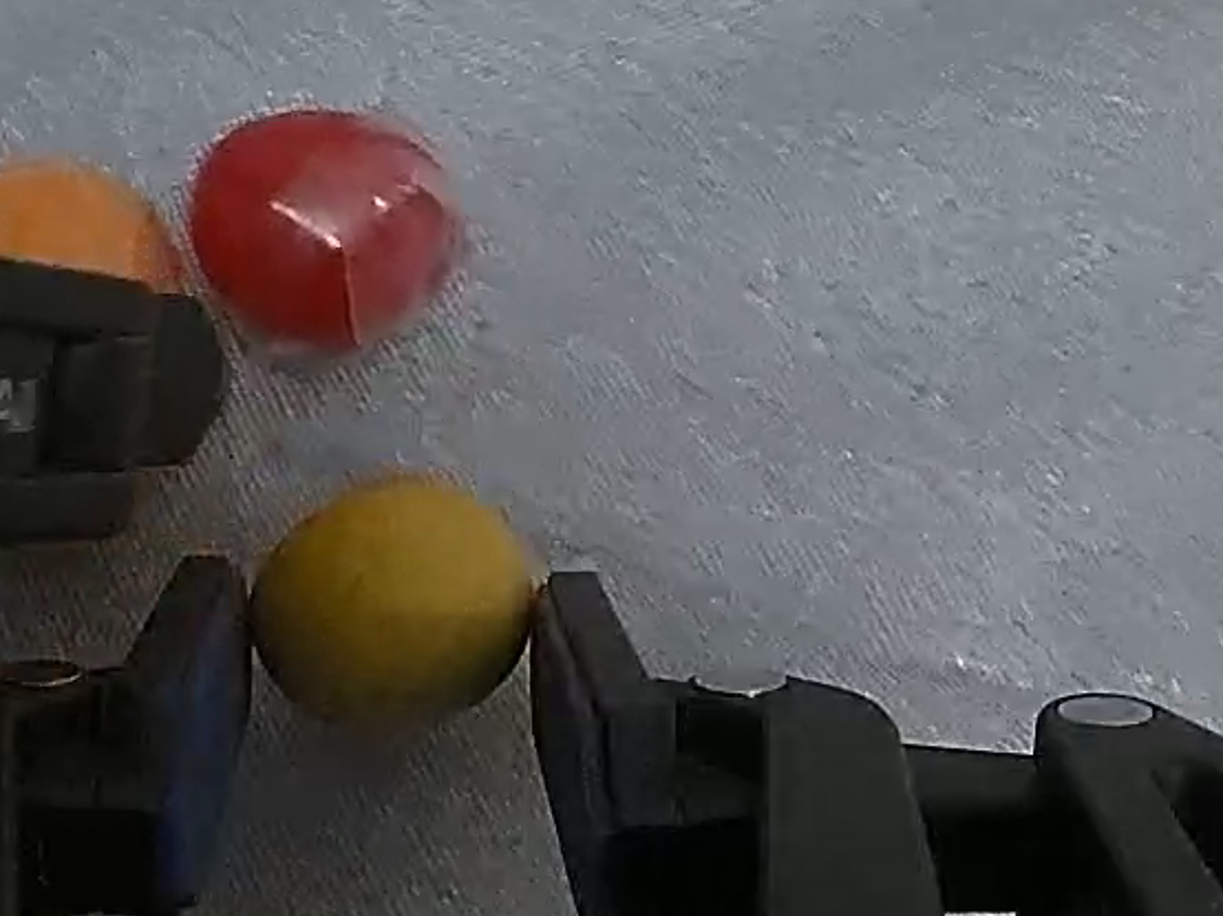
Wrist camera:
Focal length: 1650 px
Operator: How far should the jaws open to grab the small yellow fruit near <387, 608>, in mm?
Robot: The small yellow fruit near <387, 608>: about 24 millimetres.
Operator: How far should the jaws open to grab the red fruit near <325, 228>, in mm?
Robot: The red fruit near <325, 228>: about 34 millimetres.
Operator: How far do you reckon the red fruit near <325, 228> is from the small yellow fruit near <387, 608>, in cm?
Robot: About 7.3 centimetres apart.
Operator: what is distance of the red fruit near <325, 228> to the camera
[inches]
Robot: Around 7.9 inches.
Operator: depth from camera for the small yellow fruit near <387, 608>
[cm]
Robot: 13.5 centimetres from the camera.
